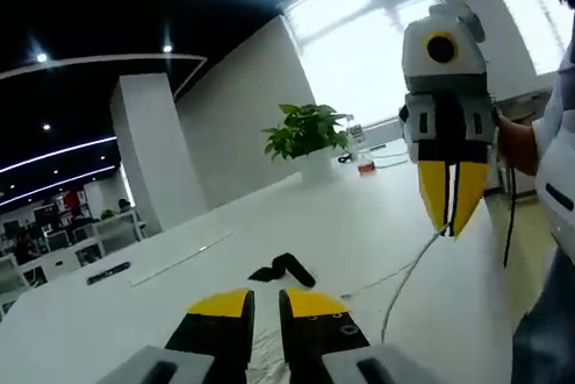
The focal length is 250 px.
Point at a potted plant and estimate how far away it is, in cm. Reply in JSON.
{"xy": [304, 139], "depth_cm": 100.3}
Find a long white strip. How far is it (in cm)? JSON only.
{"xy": [101, 170], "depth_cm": 473.0}
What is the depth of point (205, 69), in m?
3.439
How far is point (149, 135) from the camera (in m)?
2.753
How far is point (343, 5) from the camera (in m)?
2.025
